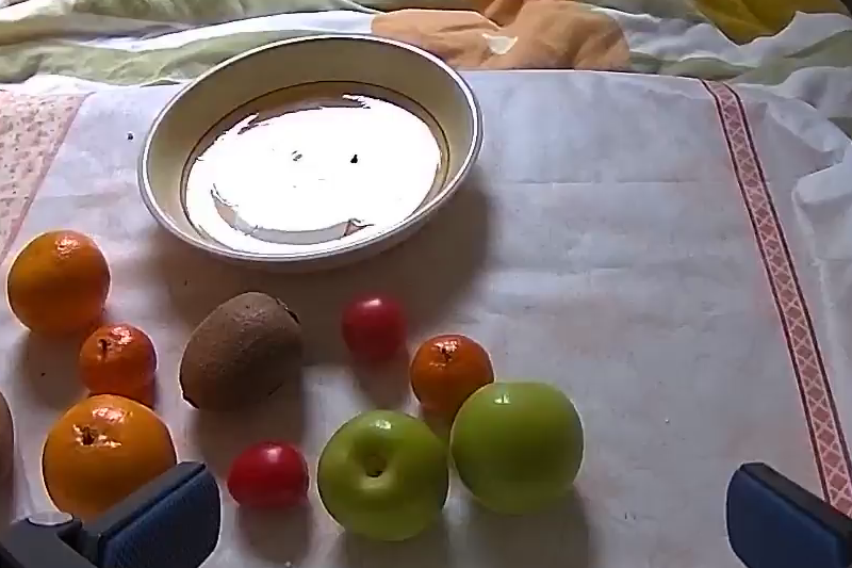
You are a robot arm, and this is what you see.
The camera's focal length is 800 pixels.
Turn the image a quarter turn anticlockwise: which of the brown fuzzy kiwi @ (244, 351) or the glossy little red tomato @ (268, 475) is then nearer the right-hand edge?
the glossy little red tomato
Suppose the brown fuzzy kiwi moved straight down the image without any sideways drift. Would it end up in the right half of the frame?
no
